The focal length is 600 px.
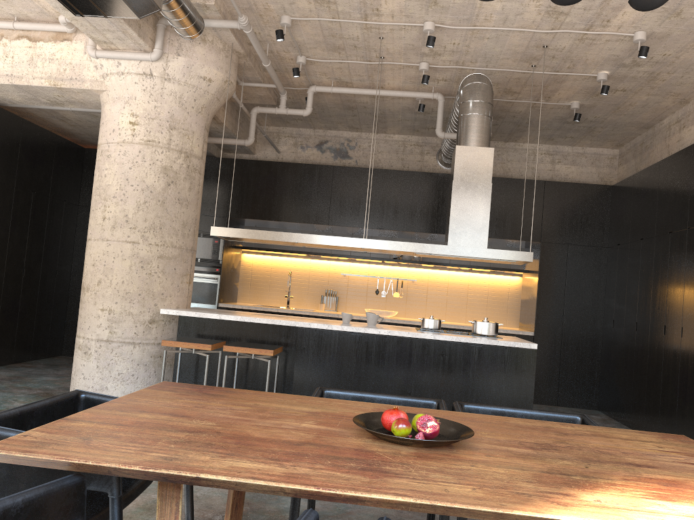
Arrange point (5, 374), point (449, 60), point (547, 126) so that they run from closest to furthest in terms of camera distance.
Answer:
point (449, 60), point (5, 374), point (547, 126)

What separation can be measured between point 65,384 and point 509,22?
580cm

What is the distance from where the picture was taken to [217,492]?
359 centimetres

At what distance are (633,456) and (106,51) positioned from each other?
5332mm

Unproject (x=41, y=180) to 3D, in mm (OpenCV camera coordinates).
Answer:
(-3946, -1027, 7751)

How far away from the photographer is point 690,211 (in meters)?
5.84

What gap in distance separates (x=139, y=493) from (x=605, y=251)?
7192mm

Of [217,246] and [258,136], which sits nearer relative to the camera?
[217,246]

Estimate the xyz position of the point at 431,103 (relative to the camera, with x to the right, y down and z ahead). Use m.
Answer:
(1.09, -2.03, 7.77)

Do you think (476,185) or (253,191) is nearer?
(476,185)

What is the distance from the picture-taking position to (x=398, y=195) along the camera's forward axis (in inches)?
328

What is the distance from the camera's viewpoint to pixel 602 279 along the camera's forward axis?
8.05m

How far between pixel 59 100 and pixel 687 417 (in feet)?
23.0

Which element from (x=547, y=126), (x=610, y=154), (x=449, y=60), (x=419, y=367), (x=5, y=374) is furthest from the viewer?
(x=610, y=154)

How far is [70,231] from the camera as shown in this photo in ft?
28.0

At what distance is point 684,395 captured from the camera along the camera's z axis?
18.6ft

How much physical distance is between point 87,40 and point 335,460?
17.9 ft

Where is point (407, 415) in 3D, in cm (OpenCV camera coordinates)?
(24, 61, 237)

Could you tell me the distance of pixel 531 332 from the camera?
811cm

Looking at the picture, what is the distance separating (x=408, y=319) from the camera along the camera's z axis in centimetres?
883

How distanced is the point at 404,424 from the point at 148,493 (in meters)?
2.08

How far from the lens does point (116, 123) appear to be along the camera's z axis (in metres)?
5.82

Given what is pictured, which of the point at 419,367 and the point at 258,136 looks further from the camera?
the point at 258,136
